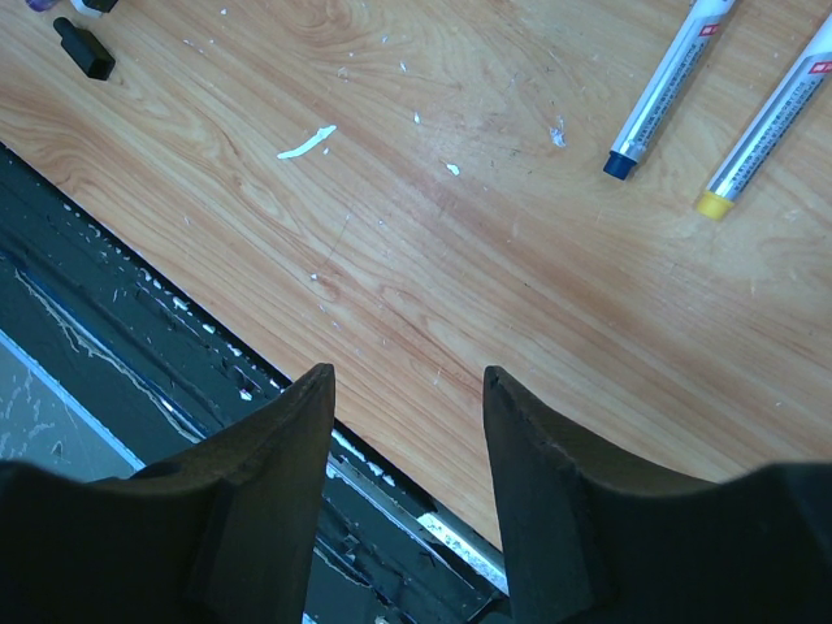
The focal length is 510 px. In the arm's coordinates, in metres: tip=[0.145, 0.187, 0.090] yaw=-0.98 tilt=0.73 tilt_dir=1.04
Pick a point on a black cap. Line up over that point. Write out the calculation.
Black cap: at (85, 50)
Going straight down, the gripper lands at: (464, 315)
Offset right in the image ≈ -0.198 m
Offset up in the image ≈ 0.125 m
Image right, in the arm's axes = (cos(yaw), sin(yaw)) = (cos(-0.98), sin(-0.98)) = (0.557, -0.830)
Image up, in the arm's axes = (-sin(yaw), cos(yaw)) = (0.830, 0.557)
Move = offset right × image right + offset up × image up = -0.198 × (0.557, -0.830) + 0.125 × (0.830, 0.557) = (-0.007, 0.234) m
Target = tip + move = (0.145, 0.187) + (-0.007, 0.234) = (0.138, 0.421) m
Distance to move = √((-0.007)² + 0.234²) = 0.234 m
Lined up to begin with (within 0.02 m)? 0.234 ≥ 0.02, so no
